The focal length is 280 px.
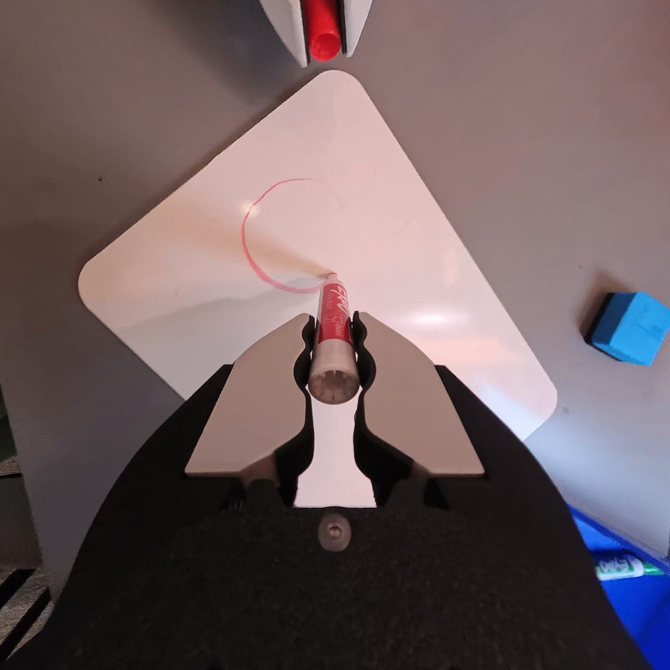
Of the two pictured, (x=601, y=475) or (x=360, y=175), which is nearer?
(x=360, y=175)

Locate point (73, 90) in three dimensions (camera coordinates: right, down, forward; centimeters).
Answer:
(-15.4, -14.3, 16.5)

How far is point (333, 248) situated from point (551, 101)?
0.661ft

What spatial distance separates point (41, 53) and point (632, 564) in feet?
1.980

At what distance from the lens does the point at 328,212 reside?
0.197 metres

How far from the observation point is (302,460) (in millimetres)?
73

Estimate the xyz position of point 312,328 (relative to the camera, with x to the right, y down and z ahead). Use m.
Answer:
(-0.010, -0.003, 0.121)

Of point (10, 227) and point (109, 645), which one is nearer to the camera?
point (109, 645)

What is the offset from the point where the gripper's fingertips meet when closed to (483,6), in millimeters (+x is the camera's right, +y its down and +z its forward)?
(103, -220, 51)

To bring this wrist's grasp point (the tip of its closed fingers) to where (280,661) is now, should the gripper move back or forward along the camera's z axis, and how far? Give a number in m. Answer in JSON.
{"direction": "back", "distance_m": 0.107}

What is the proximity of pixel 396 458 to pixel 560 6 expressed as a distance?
13.22 inches

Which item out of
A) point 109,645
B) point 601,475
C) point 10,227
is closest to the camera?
point 109,645

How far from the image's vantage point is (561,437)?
0.258 meters

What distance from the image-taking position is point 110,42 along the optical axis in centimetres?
16.5

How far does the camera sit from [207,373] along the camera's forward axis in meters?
0.198

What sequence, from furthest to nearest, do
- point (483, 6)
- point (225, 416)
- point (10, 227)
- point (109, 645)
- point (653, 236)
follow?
1. point (653, 236)
2. point (483, 6)
3. point (10, 227)
4. point (225, 416)
5. point (109, 645)

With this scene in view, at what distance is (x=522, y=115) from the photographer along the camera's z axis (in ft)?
0.691

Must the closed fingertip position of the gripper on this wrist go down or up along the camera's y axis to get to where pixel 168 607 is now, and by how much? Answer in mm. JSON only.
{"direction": "down", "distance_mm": 48}

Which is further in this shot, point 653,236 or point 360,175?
point 653,236

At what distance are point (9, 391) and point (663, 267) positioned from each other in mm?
515

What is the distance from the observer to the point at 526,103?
210 mm

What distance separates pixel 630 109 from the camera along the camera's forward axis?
0.224 metres

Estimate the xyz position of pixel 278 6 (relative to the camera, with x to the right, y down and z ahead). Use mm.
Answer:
(-25, -144, 123)

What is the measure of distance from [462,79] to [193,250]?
22.4 cm

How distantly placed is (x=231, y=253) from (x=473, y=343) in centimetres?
19.7

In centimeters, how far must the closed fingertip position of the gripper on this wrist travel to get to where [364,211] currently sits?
10.0

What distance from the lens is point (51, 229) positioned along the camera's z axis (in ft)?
0.566
